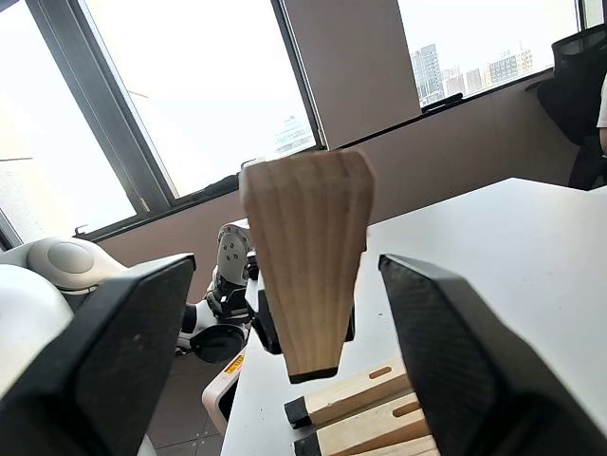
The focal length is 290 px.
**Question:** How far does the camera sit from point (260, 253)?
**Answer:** 0.110m

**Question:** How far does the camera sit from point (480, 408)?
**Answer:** 0.056m

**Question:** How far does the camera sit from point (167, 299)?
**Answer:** 0.084m

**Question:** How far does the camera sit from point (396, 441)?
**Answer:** 0.290m

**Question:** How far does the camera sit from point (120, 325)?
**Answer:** 0.066m

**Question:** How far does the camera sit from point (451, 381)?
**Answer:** 0.066m

